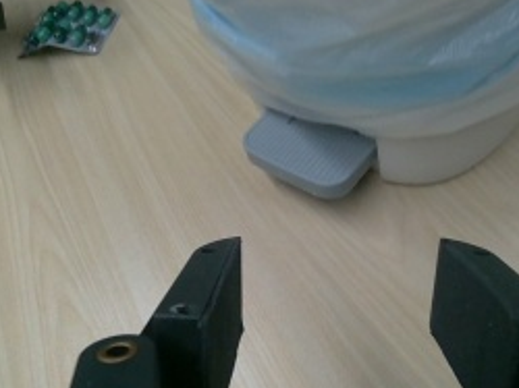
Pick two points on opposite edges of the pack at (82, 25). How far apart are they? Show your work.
Real size ≈ 6.6 cm
Edges: (32, 29), (115, 24)
Size in the image = √((115 - 32)² + (29 - 24)²) = 83 px
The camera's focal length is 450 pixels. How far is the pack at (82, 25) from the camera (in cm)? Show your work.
Distance = focal length · real size / size in the image = 450 · 6.6 / 83 = 35.8 cm
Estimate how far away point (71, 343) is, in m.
0.235
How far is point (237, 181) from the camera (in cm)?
26.9
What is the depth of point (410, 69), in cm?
16.1
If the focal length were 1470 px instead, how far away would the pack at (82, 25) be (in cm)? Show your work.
Distance = focal length · real size / size in the image = 1470 · 6.6 / 83 = 116.9 cm
